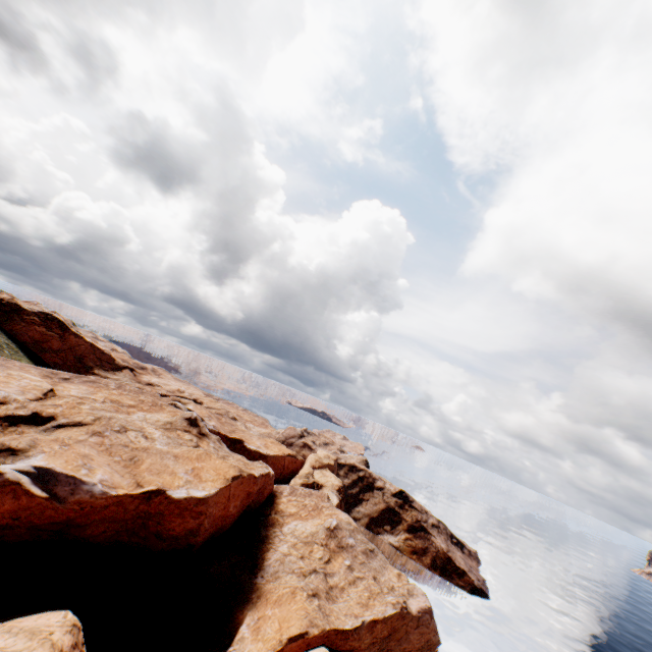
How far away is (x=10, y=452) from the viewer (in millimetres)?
23844

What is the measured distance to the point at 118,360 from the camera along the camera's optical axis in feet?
234

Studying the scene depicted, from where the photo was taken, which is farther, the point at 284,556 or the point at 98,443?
the point at 284,556

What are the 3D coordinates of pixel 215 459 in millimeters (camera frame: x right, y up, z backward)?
(-13065, -15834, -38531)

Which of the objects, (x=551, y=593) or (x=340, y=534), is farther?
(x=551, y=593)

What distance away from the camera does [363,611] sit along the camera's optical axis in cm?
3148

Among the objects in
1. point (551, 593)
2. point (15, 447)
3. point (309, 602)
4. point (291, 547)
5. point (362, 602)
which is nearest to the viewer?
point (15, 447)

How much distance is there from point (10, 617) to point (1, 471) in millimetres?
8350

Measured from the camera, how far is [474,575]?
6228 centimetres

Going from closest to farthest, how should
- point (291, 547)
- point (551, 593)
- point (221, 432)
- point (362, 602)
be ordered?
point (362, 602)
point (291, 547)
point (221, 432)
point (551, 593)

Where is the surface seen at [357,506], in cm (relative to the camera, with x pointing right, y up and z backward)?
(684, -3980, -7175)

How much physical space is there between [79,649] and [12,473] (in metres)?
11.4

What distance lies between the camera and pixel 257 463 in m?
52.9

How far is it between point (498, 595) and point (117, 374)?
87.5 metres

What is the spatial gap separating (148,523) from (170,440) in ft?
42.1

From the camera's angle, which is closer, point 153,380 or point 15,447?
point 15,447

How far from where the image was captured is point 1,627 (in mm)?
17703

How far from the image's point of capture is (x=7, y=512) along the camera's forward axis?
70.5 feet

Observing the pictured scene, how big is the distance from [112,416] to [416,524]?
60156 mm

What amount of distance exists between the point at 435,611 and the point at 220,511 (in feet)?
125

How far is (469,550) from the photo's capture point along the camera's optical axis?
248 ft

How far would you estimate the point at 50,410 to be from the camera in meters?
33.0

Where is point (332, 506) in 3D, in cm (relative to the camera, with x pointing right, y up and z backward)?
(100, -2732, -4925)
